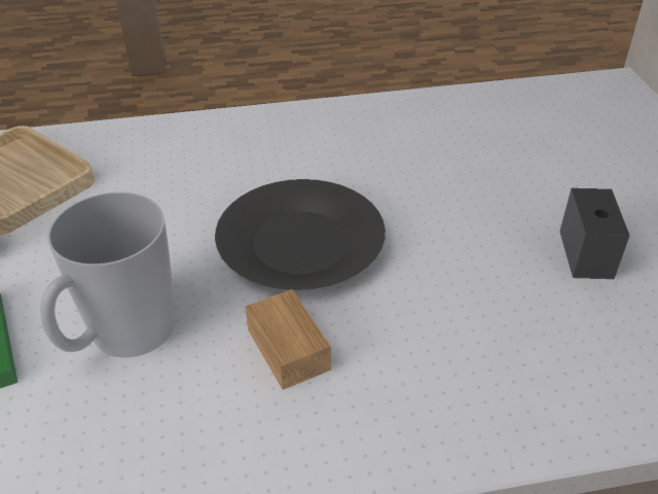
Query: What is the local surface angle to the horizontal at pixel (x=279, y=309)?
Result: about 0 degrees
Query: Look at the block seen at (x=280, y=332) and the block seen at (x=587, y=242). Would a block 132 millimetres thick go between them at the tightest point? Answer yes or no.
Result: yes
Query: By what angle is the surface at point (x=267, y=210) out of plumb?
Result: about 64 degrees
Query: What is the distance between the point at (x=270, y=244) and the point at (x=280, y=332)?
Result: about 134 millimetres
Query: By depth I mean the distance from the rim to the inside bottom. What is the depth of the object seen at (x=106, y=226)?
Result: about 104 millimetres
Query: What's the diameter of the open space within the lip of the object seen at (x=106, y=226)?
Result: about 81 millimetres
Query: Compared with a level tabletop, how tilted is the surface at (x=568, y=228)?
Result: about 90 degrees
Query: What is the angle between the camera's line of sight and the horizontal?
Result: about 42 degrees
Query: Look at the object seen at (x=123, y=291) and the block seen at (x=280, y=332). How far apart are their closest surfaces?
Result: about 59 millimetres
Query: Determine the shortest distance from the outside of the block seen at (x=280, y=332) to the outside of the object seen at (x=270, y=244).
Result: about 9 millimetres
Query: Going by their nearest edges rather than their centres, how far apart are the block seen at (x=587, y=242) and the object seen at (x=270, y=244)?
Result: about 167 millimetres
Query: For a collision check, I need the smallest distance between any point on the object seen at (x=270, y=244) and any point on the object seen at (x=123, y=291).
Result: about 56 millimetres
